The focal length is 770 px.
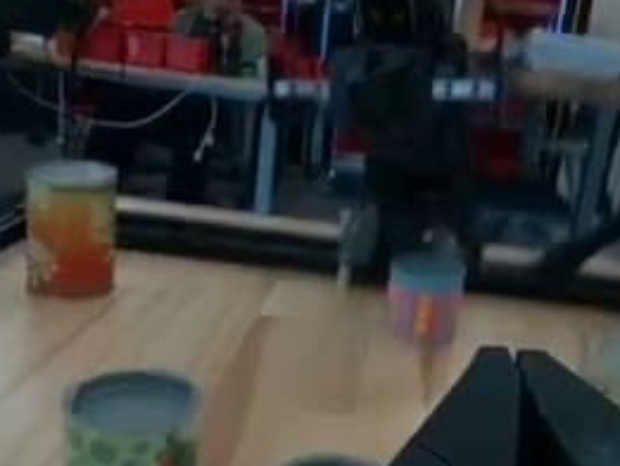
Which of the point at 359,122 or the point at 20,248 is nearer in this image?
the point at 359,122

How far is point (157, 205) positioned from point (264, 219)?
5.04 inches

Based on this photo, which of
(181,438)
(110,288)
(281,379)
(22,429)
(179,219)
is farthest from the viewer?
(179,219)

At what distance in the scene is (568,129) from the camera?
107.36 inches

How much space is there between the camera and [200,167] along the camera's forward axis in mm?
3515

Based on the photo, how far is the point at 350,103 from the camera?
21.66 inches

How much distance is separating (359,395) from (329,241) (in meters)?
0.323

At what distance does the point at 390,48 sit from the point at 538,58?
186.0 centimetres

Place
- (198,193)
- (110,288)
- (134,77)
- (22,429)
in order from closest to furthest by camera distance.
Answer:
(22,429), (110,288), (134,77), (198,193)

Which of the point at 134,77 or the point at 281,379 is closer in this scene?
the point at 281,379

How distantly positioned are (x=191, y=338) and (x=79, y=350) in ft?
0.254

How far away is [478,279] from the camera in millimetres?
764

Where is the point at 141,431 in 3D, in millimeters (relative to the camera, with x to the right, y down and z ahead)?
(-77, 93, 378)

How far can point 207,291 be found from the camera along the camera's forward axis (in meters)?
0.710

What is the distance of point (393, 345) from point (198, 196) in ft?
9.772

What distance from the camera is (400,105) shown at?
0.558 meters

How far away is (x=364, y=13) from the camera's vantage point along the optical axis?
0.606m

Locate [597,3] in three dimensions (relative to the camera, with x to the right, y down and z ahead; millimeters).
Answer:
(1402, -1130, 3614)

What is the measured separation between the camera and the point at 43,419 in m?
0.485

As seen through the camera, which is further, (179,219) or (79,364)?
(179,219)

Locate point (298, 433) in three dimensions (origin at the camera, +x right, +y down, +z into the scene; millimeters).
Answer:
(-6, 125, 483)

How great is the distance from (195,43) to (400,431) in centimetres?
273.7

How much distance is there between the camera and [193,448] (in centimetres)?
40.3
